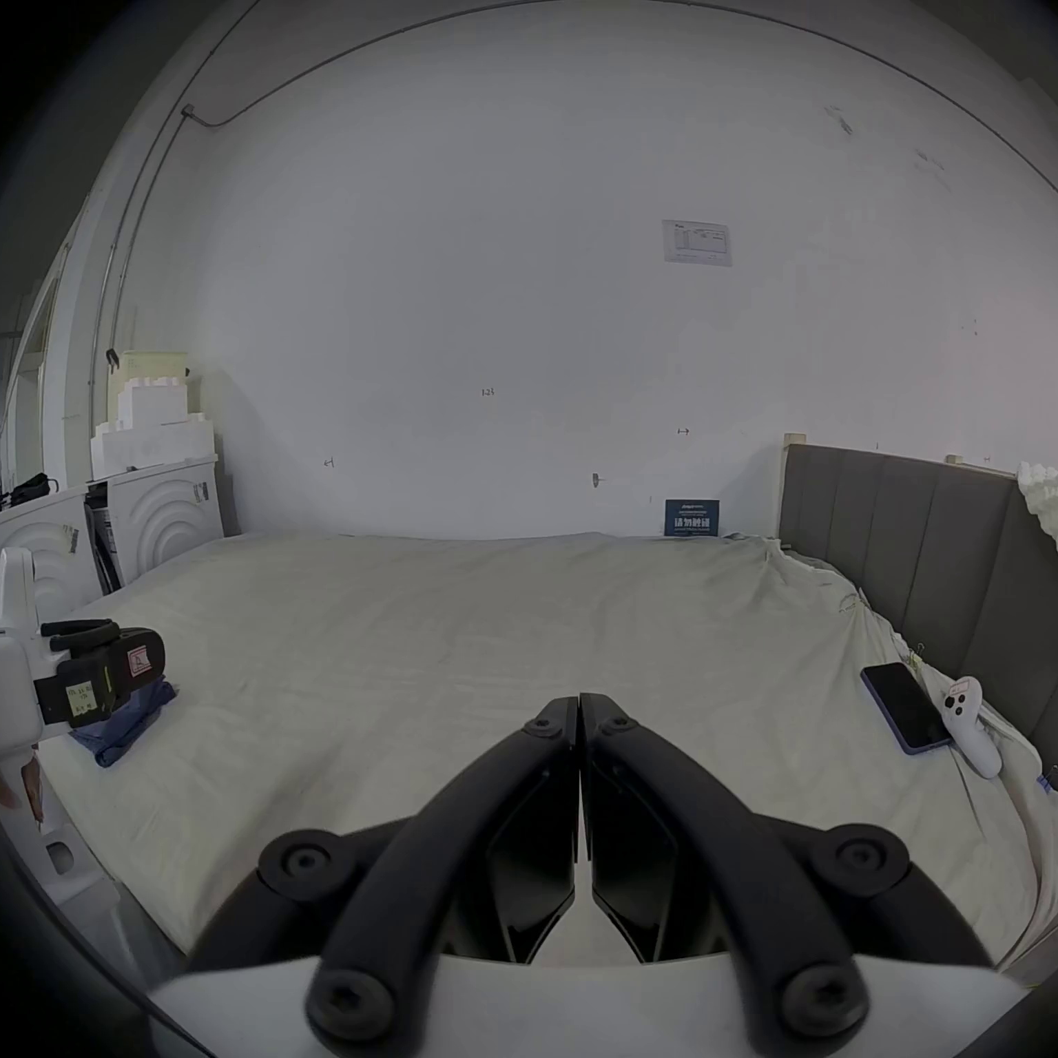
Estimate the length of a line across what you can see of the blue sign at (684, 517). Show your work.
Actual size ≈ 17.3 cm
Edges: (665, 517), (718, 517)
Size in the image = 718 - 665 = 53 px
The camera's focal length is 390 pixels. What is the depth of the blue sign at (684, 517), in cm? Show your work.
Depth = focal length * actual size / size in the image = 390 * 17.3 / 53 = 127.3 cm
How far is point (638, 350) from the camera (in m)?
1.102
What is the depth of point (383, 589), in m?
0.762
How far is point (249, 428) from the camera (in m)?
1.211
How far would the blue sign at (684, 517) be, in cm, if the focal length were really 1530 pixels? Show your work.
Depth = focal length * actual size / size in the image = 1530 * 17.3 / 53 = 499.4 cm
